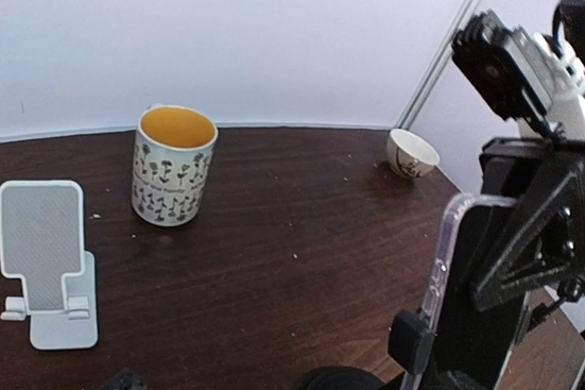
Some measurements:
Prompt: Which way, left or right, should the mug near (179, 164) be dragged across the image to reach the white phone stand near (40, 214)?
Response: left

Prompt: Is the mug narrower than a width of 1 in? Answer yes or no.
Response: no

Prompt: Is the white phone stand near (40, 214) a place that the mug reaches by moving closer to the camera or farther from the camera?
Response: closer

